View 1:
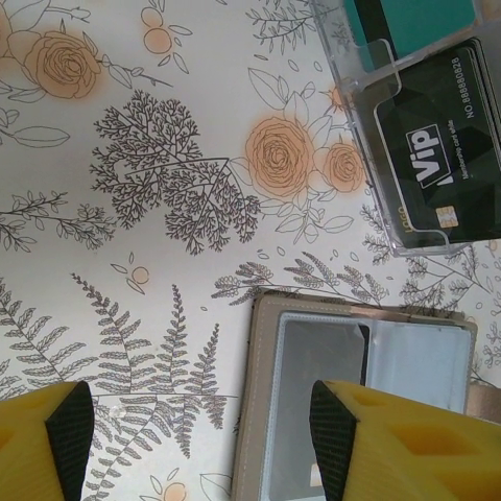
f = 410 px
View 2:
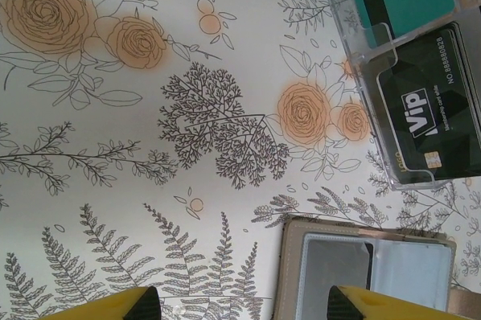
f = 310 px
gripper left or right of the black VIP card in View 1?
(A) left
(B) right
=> (A) left
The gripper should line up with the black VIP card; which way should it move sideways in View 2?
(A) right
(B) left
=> (A) right
